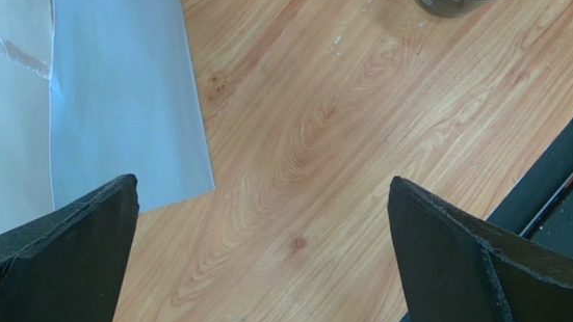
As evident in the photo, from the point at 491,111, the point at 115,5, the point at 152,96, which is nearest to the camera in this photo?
the point at 115,5

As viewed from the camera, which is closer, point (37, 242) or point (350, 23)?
point (37, 242)

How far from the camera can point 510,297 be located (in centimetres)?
7.8

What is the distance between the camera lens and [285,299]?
0.433 m

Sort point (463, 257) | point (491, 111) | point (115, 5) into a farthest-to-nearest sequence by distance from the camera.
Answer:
point (491, 111), point (115, 5), point (463, 257)

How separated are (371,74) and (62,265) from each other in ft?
1.224

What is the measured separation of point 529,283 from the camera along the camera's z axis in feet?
0.238

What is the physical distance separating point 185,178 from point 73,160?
0.159 m

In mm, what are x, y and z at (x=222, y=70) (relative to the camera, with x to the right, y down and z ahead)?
(-64, -90, 435)

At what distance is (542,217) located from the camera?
421 mm

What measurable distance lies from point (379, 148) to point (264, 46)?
147 millimetres

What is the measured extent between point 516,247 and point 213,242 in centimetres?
36.9

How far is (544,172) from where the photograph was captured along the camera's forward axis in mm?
423

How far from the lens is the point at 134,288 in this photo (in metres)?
0.440

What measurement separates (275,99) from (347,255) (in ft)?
0.533

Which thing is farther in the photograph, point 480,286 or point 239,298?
point 239,298

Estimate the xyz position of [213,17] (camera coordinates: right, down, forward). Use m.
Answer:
(-0.073, -0.143, 0.435)

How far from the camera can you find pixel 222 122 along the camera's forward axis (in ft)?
1.427

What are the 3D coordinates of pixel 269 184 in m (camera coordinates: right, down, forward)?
(-0.017, 0.022, 0.433)

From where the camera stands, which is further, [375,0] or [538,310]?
[375,0]

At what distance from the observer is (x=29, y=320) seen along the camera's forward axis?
80mm

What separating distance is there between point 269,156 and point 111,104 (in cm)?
22.5

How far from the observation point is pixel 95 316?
112 mm
